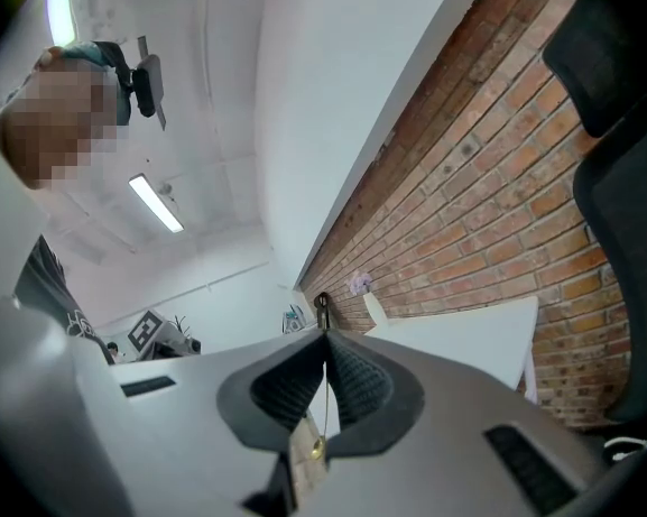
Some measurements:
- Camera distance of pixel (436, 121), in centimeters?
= 36.6
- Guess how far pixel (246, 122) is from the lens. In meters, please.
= 1.591
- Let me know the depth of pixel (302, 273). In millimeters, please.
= 2211
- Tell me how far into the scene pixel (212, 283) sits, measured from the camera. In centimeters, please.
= 296.0
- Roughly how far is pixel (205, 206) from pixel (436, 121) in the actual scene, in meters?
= 3.268
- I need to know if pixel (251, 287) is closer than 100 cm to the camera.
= no
